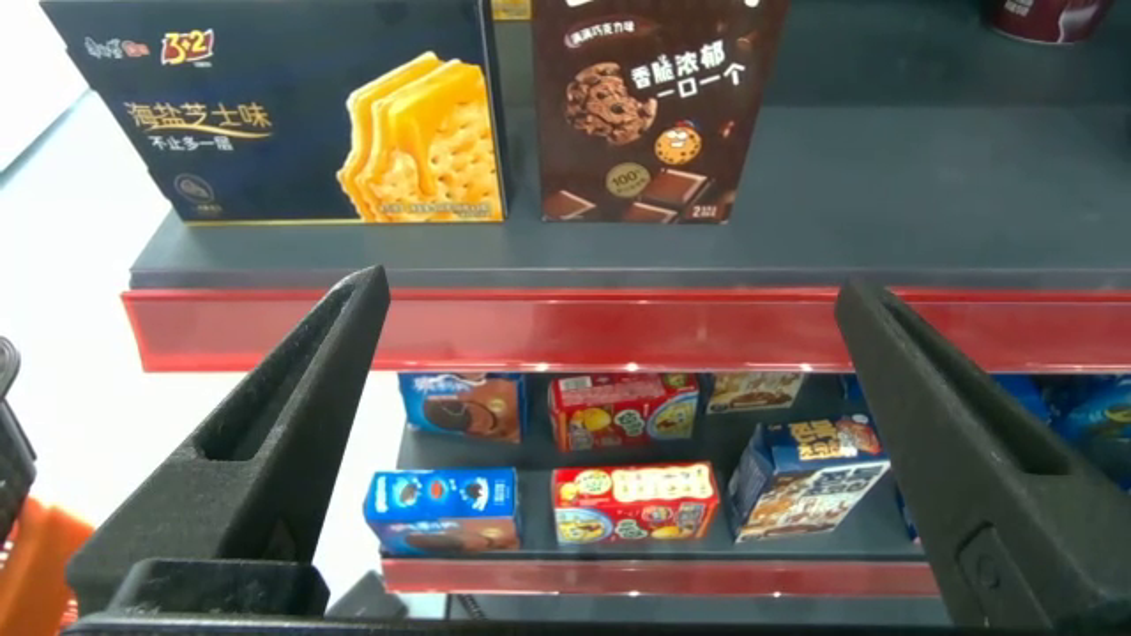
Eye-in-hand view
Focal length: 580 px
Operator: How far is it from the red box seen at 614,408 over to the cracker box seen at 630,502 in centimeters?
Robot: 10.5
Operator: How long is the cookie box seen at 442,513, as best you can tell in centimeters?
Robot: 14.0
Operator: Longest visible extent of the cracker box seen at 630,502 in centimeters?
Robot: 15.5
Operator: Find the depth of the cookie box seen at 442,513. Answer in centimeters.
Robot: 53.2
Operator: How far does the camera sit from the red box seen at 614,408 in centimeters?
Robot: 60.8
